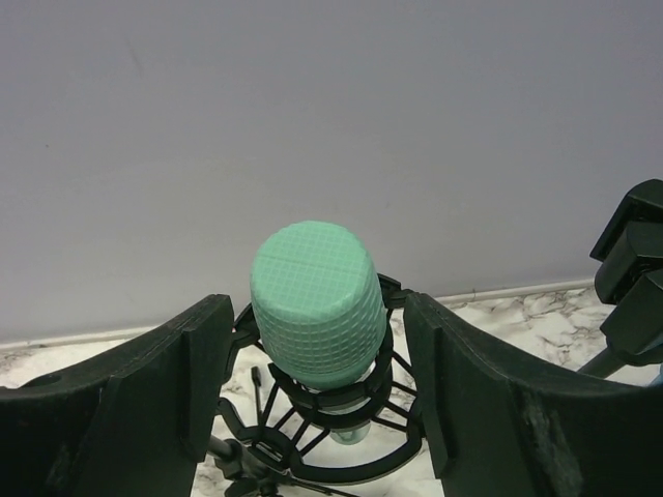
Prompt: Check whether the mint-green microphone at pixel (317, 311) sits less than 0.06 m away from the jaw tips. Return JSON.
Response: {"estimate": true}

